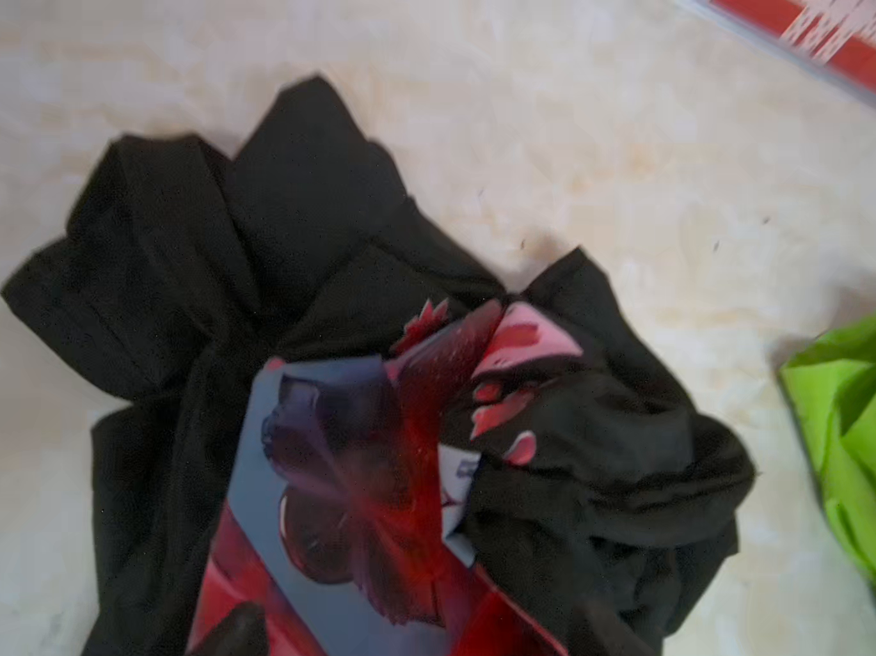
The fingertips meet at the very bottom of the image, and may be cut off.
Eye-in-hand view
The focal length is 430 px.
Q: sideways + vertical offset from gripper axis to the large black fabric garment at <215, 265>
[inches]
A: left: 3 inches / up: 2 inches
Q: How far forward must the end effector still travel before its fingertips come level with the large black fabric garment at <215, 265>, in inches?
A: around 4 inches
